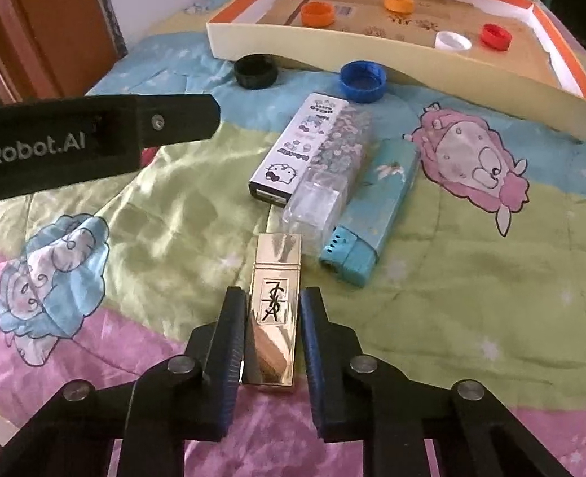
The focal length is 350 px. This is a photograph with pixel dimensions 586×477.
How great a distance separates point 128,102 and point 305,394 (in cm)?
11.1

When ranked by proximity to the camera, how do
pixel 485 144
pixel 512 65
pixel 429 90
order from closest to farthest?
pixel 485 144, pixel 429 90, pixel 512 65

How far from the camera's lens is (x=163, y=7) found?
0.313 metres

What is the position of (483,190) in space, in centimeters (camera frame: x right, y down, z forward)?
(10.1, -2.3, 16.4)

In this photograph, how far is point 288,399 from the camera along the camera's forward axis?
0.120 meters

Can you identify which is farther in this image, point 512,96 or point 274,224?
point 512,96

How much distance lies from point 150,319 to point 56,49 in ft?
0.817

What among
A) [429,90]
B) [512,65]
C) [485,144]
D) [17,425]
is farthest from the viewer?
[512,65]

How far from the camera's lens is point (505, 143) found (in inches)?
7.11

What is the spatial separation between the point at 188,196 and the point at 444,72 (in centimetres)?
17.6

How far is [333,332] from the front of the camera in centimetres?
9.5

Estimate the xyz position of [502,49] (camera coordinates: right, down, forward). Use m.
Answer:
(0.194, -0.165, 0.241)

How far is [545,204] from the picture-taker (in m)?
0.158

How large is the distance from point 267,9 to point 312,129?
0.205 meters

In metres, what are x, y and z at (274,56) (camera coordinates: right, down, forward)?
(-0.012, -0.129, 0.225)

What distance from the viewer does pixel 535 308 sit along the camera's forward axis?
0.129 m

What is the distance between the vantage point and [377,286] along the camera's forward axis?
141 mm

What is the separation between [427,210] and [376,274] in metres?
0.044

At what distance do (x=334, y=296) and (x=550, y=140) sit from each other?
0.185 m

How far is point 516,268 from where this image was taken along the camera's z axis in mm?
140

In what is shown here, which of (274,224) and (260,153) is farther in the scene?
(260,153)

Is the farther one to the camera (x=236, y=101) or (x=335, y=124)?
(x=236, y=101)

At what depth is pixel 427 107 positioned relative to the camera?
20.2 centimetres
